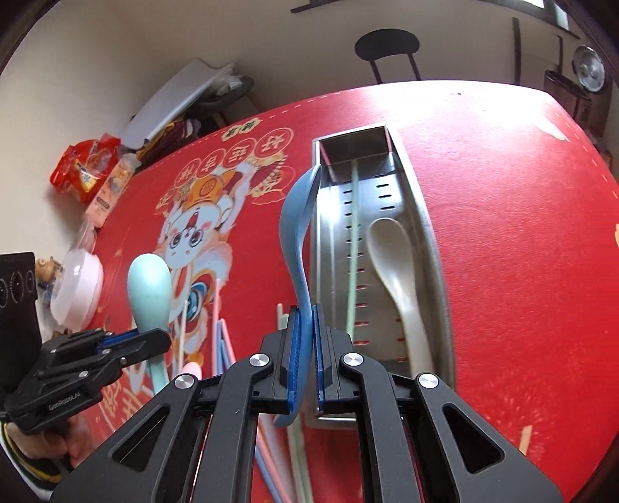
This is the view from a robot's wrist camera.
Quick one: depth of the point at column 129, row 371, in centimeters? About 26.0cm
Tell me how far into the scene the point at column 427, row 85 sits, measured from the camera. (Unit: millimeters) About 306mm
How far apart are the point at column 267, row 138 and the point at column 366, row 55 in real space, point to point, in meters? About 0.587m
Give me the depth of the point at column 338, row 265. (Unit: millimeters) About 216mm
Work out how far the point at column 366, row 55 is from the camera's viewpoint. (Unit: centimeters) About 57.8cm
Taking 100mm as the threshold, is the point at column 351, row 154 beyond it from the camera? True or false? True
